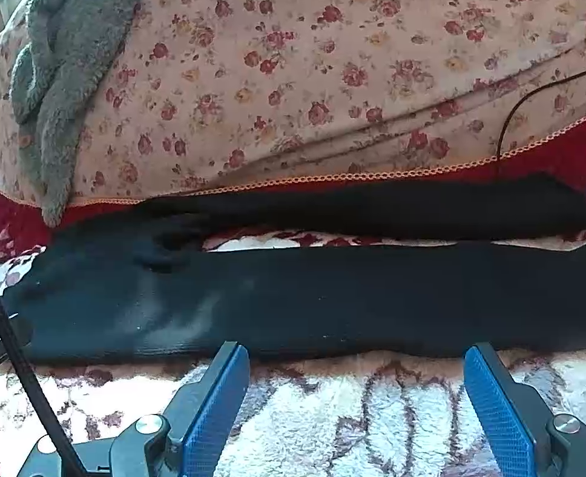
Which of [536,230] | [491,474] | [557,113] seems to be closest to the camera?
[491,474]

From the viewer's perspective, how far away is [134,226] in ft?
1.439

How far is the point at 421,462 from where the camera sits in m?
0.158

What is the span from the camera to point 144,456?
0.065 meters

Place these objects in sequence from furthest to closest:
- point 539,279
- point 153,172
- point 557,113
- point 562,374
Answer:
point 153,172 > point 557,113 > point 539,279 > point 562,374

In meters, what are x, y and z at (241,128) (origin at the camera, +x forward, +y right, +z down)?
(0.467, -0.070, -0.141)

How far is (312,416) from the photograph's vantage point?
0.639 ft

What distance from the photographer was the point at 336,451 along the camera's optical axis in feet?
0.573

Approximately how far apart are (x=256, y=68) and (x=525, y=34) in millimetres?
348

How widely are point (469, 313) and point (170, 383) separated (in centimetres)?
20.8

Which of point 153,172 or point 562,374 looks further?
point 153,172

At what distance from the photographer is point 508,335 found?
0.652ft

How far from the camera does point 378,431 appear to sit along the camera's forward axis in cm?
18.0

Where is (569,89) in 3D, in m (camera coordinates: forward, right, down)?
(0.328, 0.320, -0.185)

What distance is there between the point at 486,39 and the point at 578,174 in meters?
0.202

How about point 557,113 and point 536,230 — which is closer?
point 536,230

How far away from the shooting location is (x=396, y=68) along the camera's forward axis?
401 millimetres

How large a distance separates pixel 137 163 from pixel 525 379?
1.801 feet

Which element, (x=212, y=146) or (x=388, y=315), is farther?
(x=212, y=146)

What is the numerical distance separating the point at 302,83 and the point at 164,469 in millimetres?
443

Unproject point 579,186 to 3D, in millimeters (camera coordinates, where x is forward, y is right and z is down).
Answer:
(290, 283, -56)

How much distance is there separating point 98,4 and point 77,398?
1.947 feet

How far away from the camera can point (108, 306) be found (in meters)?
0.302
